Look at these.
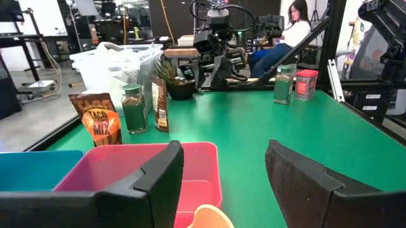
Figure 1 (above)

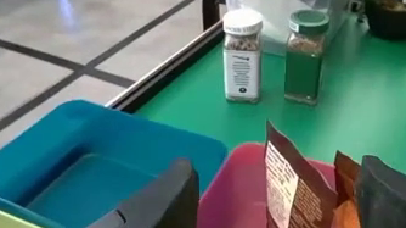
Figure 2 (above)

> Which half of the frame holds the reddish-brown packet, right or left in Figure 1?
Left.
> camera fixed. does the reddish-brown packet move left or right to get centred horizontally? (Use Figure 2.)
Left.
